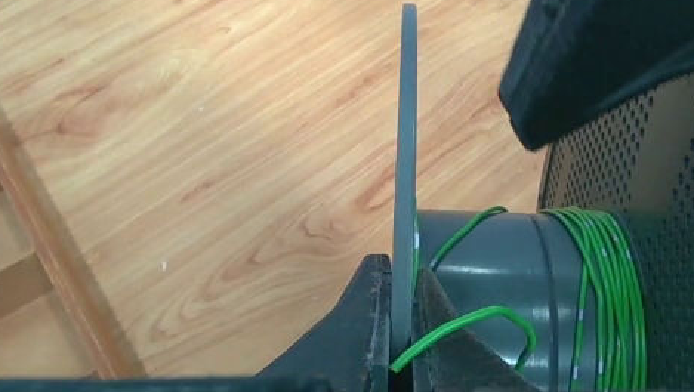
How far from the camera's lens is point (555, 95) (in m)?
0.108

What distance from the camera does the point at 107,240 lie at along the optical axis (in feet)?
1.444

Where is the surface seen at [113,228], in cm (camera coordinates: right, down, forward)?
(-15.6, 2.2, 44.4)

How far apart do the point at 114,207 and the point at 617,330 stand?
37.6 cm

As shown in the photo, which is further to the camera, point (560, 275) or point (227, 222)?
point (227, 222)

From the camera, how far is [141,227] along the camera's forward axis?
444 millimetres

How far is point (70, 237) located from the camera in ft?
1.449

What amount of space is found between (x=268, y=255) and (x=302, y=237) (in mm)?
25

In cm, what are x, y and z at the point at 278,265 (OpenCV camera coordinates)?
(-4.4, 4.6, 42.7)

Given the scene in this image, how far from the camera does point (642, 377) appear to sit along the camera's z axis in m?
0.146

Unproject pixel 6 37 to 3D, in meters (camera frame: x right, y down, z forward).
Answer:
(-0.267, -0.125, 0.527)

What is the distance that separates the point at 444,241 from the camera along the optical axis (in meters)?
0.169

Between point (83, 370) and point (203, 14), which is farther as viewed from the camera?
point (203, 14)

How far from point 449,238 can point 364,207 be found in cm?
27.4

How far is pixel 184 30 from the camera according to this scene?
1.725 ft

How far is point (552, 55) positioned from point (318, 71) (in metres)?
0.407

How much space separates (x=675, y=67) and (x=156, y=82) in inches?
17.57

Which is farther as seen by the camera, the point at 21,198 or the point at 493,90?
the point at 493,90

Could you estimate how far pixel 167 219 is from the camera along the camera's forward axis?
446mm

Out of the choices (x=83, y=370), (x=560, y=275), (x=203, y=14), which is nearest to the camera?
(x=560, y=275)

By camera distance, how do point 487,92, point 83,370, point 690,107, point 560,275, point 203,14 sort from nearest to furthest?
point 690,107
point 560,275
point 83,370
point 487,92
point 203,14

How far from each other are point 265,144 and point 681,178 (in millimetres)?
364

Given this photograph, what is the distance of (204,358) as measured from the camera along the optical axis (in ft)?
1.310
